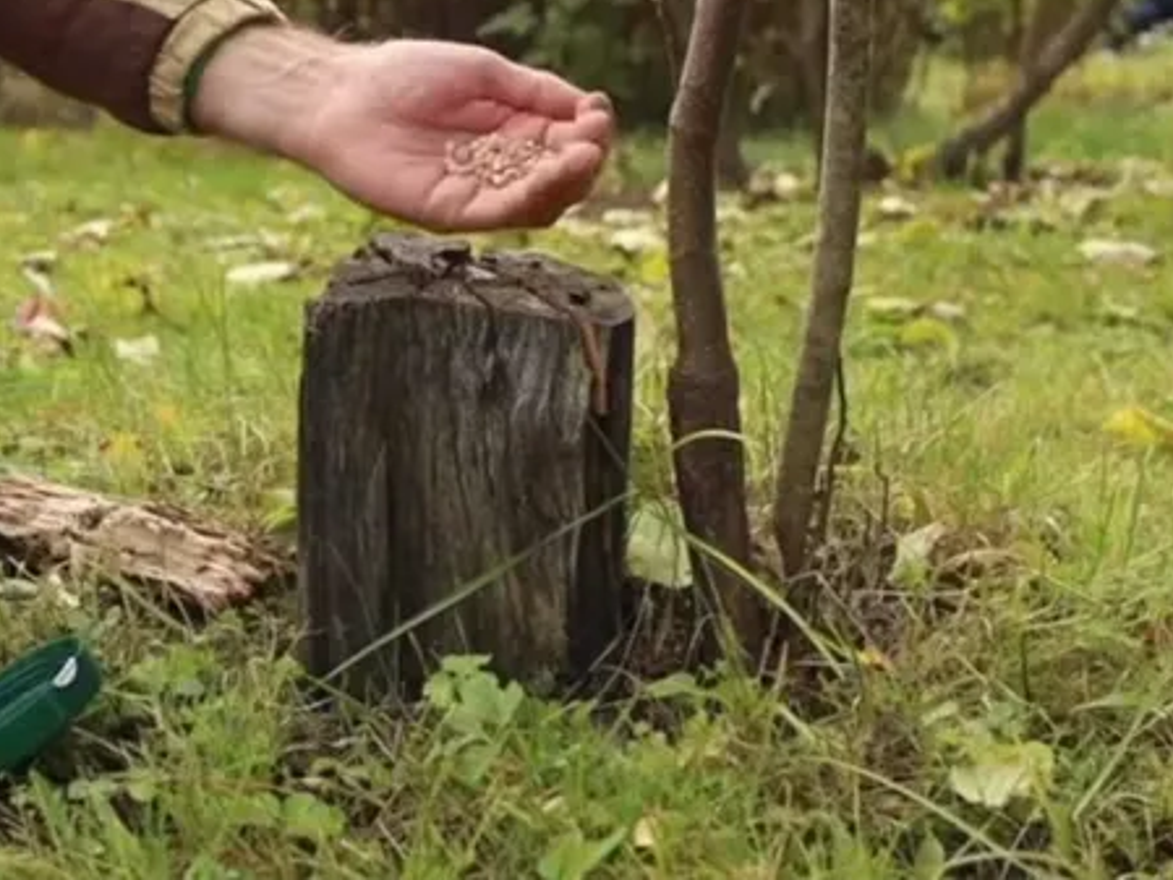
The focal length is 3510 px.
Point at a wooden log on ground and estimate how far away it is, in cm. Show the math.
Position in the image: (461, 466)
Edges: (408, 695), (471, 251)
Size in pixels = sqrt((471 - 408)^2 + (695 - 251)^2) = 448 px
Real size: about 23.5 cm
Distance from the camera = focal length * real size / size in pixels = 3510 * 23.5 / 448 = 184.1 cm
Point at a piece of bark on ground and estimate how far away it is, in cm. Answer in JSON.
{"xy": [116, 541], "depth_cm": 203.6}
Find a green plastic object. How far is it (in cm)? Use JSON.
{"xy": [16, 714], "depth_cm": 178.2}
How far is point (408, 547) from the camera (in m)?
1.852
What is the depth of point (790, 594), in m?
1.903
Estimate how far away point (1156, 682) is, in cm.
181.8
